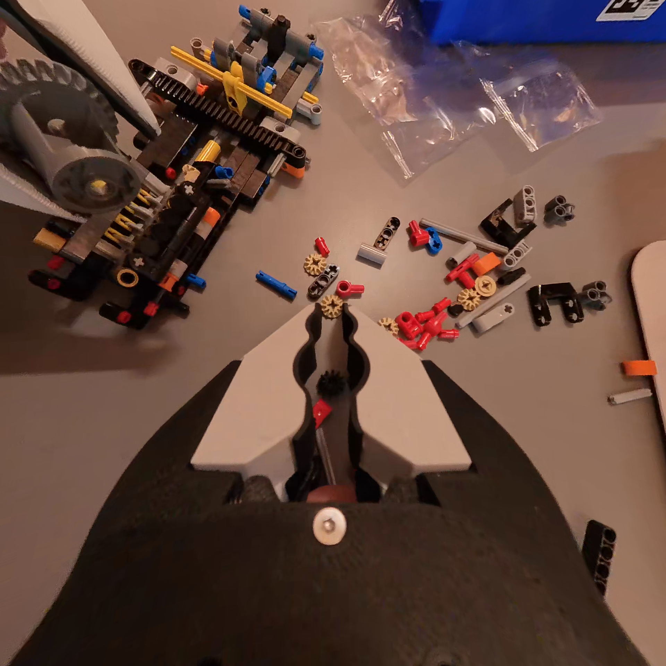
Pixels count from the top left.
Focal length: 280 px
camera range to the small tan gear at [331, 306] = 0.156 m
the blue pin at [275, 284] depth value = 0.151 m
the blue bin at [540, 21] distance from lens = 0.191 m
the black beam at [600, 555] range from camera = 0.133 m
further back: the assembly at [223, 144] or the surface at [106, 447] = the assembly at [223, 144]
